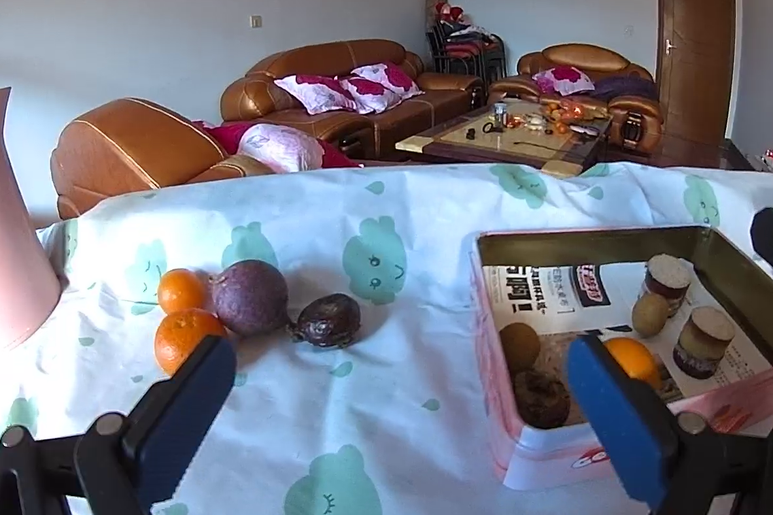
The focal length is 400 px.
[request] Looking at the dark wrinkled fruit seen at 329,321, how wide is it? (in centimeters) Digits only.
[reply] 3.7
[request] What is the true 3D distance from the big orange seen at 180,332 to the dark wrinkled fruit seen at 329,321? (in centimeters) Digits only.
[reply] 8.6
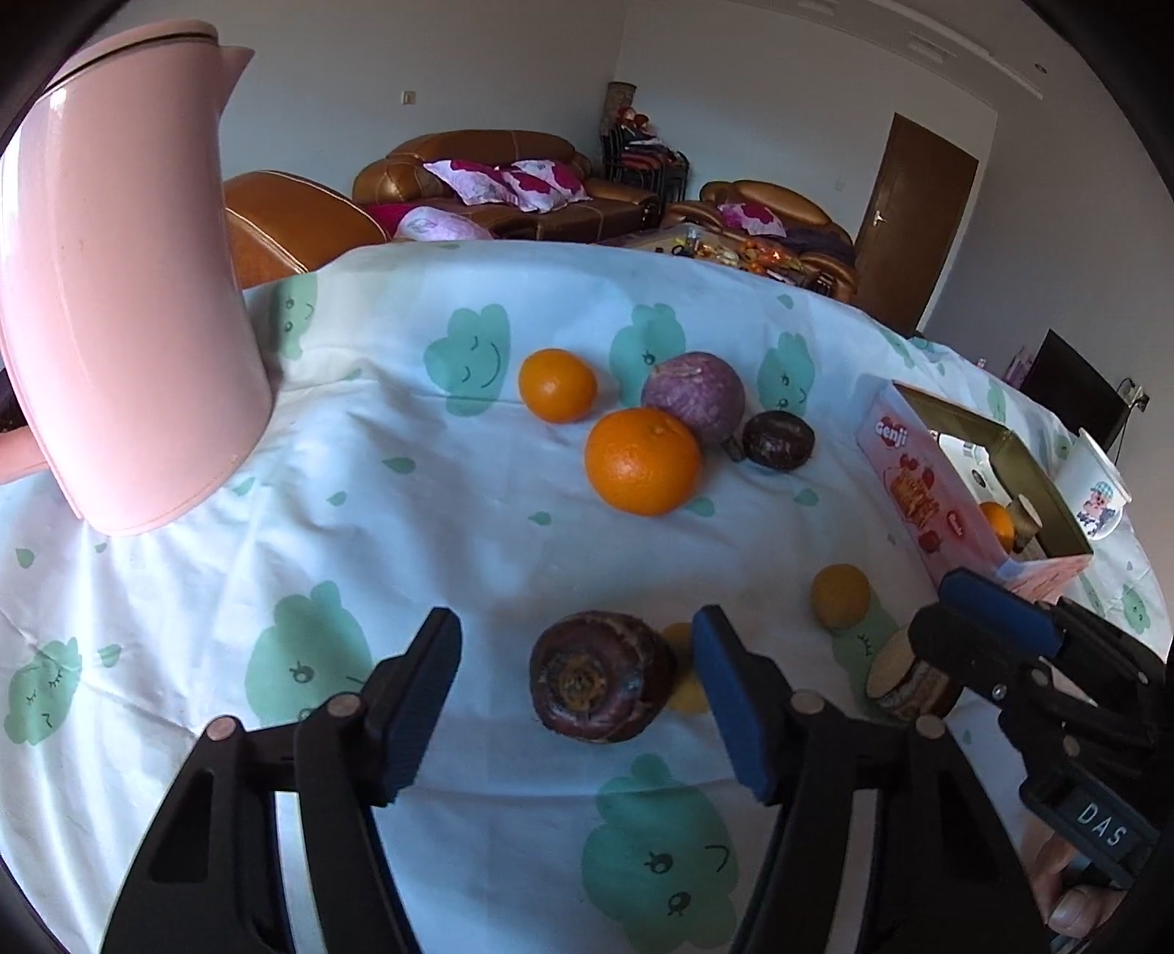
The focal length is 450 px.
[request] Looking at the orange seen at 642,459, how wide is it? (in centimeters) Digits only.
[reply] 4.6
[request] What is the true 3D distance from the dark fruit seen at 601,671 to the box seen at 939,511? (in centimeters) Digits only.
[reply] 20.5
